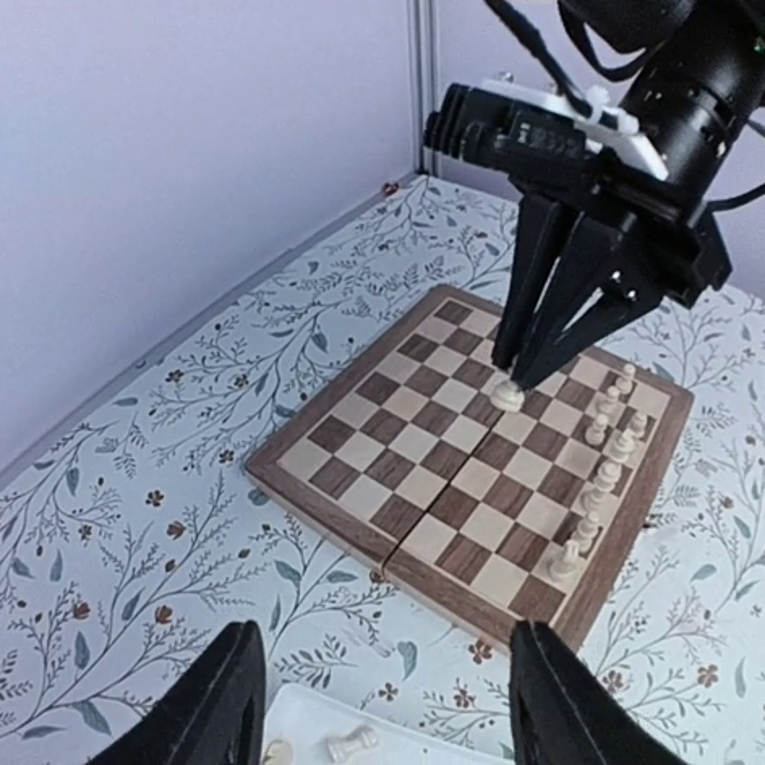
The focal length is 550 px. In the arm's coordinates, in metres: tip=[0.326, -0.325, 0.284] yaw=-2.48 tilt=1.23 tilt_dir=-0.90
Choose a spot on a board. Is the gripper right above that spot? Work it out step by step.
Board: pixel (391, 457)
Spot straight below the gripper: (404, 760)
Error right in the picture ≈ -0.007 m
Error up in the picture ≈ 0.224 m
Picture right, in the arm's axes = (cos(yaw), sin(yaw)) = (cos(-2.48), sin(-2.48)) = (-0.789, -0.614)
Picture up, in the arm's axes = (-sin(yaw), cos(yaw)) = (0.614, -0.789)
Move = error right × picture right + error up × picture up = -0.007 × (-0.789, -0.614) + 0.224 × (0.614, -0.789) = (0.143, -0.172) m
Goal = tip + move = (0.326, -0.325) + (0.143, -0.172) = (0.469, -0.497) m
Length of the move = √(0.143² + (-0.172)²) = 0.224 m
Lined up (within 0.02 m)? 0.224 ≥ 0.02, so no
